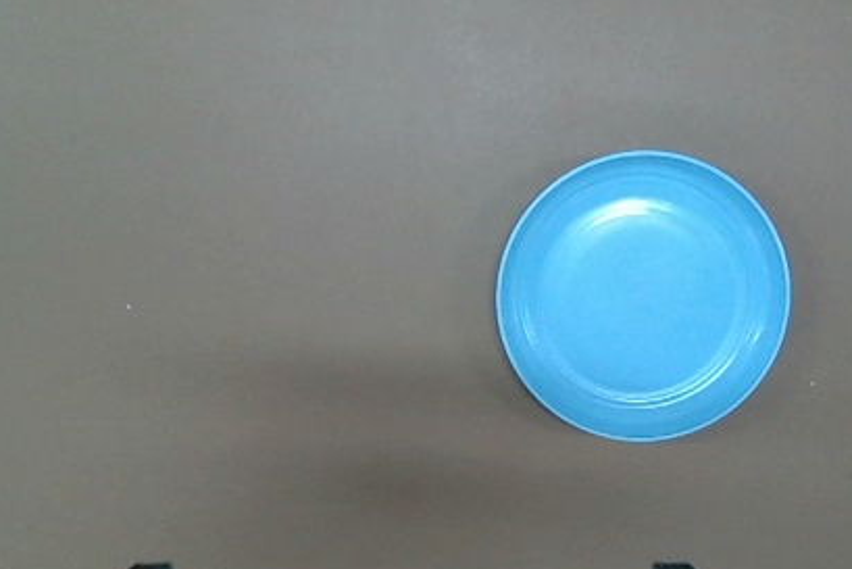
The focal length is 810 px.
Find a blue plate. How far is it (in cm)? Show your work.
Pixel: (642, 278)
Opposite edges: (496, 297), (788, 297)
Size in the image = 788 − 496 = 292 px
Actual size ≈ 19.6 cm
Distance from the camera = focal length × actual size / size in the image = 810 × 19.6 / 292 = 54.4 cm
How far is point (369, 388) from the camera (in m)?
0.576
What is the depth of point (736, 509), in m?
0.580
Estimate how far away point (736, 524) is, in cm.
58.1
